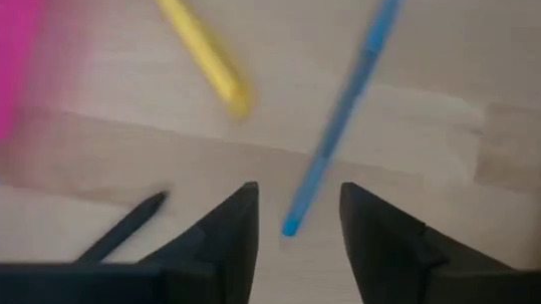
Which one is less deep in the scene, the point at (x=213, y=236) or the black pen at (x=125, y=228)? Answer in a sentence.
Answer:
Comparing the point at (x=213, y=236) and the black pen at (x=125, y=228), the smaller distance from the camera belongs to the point at (x=213, y=236).
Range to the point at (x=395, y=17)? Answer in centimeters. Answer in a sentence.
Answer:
The distance between the camera and the point at (x=395, y=17) comes out to 17.3cm.
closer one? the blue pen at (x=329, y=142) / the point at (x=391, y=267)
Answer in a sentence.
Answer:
Between the blue pen at (x=329, y=142) and the point at (x=391, y=267), the one that comes first in depth is the point at (x=391, y=267).
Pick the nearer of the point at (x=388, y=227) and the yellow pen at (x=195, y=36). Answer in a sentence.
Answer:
Of the point at (x=388, y=227) and the yellow pen at (x=195, y=36), the camera is closer to the point at (x=388, y=227).
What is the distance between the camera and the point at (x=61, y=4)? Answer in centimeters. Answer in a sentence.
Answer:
The distance between the camera and the point at (x=61, y=4) comes out to 17.6cm.
